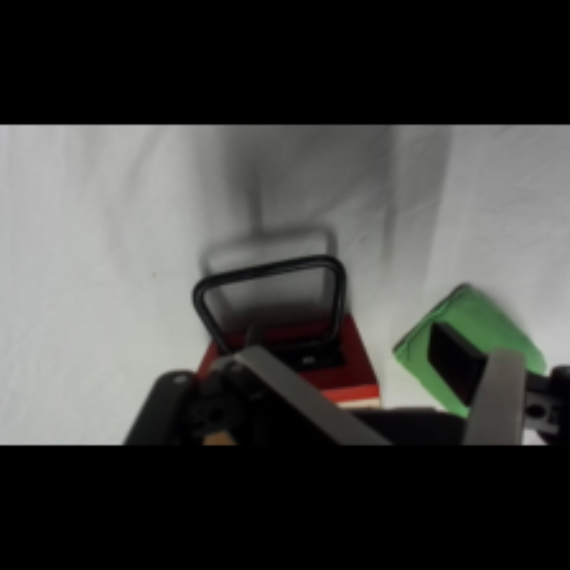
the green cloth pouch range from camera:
23.7 centimetres.
